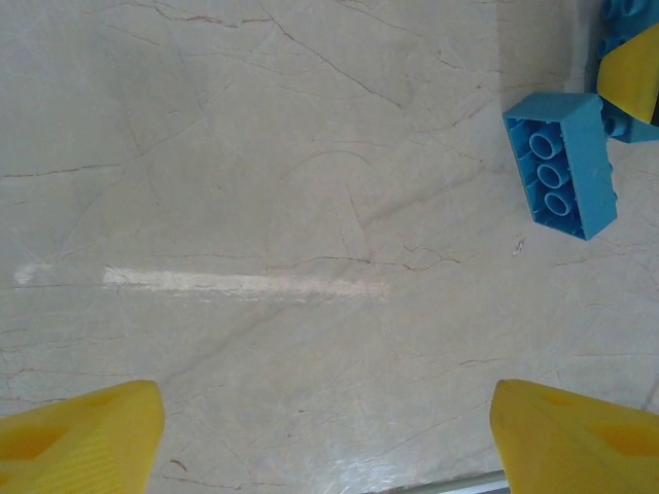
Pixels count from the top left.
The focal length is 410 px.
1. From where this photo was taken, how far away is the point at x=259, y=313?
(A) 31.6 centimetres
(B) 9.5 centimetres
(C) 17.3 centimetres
(C) 17.3 centimetres
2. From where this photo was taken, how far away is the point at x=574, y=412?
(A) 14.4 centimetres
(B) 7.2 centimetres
(B) 7.2 centimetres
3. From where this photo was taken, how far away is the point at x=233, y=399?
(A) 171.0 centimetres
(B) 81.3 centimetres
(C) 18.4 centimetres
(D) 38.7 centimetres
(C) 18.4 centimetres
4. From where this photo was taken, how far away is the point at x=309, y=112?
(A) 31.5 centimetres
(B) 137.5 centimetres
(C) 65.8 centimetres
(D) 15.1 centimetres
(D) 15.1 centimetres
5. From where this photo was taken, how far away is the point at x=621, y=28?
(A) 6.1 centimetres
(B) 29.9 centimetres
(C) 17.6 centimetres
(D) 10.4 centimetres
(C) 17.6 centimetres
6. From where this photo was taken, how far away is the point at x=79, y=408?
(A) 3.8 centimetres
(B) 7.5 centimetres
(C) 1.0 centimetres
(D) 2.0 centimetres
(B) 7.5 centimetres
